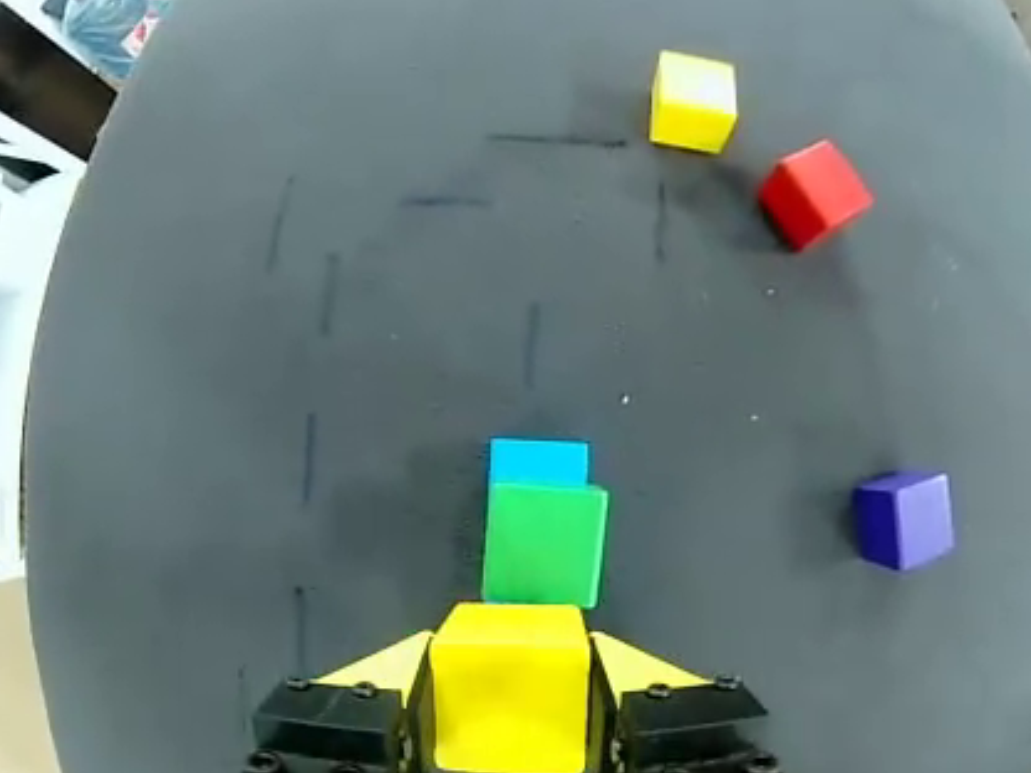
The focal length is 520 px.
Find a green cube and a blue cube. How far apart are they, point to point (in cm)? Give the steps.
Green cube: pixel (548, 543), depth ≈ 12.9 cm
Blue cube: pixel (536, 464), depth ≈ 15.9 cm
Offset across the image ≈ 1.9 cm
Depth offset = 15.9 - 12.9 = 3.0 cm
Distance = sqrt(offset across the image^2 + depth offset^2) = sqrt(1.9^2 + 3.0^2) = 3.6 cm
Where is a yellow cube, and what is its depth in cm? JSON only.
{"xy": [511, 687], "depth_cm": 9.7}
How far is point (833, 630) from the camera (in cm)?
17.5
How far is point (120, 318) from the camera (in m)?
0.209
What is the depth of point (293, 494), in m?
0.197
